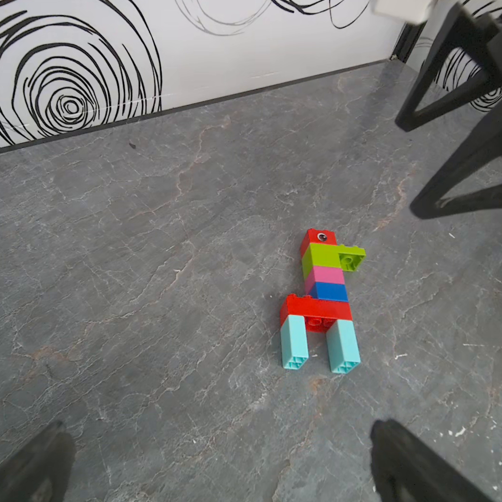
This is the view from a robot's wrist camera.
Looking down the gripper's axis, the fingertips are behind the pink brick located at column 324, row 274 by 22.8cm.
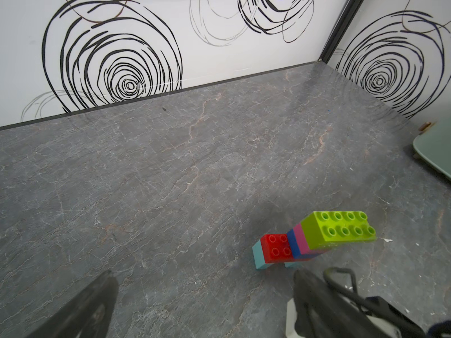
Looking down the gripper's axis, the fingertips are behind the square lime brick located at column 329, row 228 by 9.1cm.
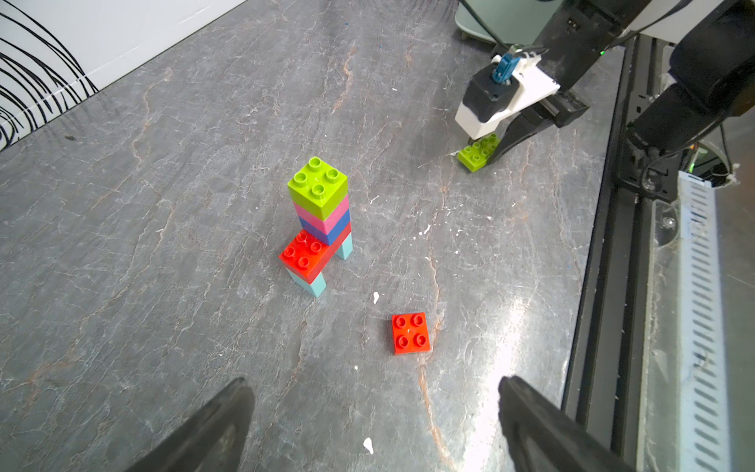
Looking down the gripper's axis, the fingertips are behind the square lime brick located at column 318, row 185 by 11.9cm.
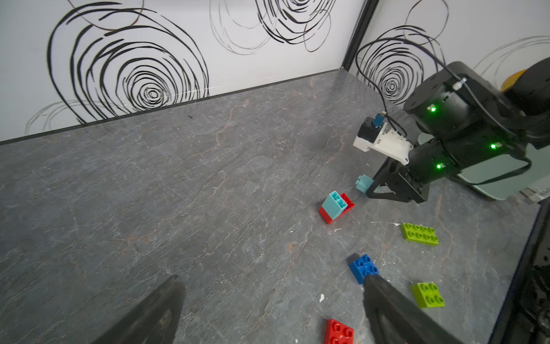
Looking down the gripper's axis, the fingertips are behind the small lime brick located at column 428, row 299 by 12.1cm.
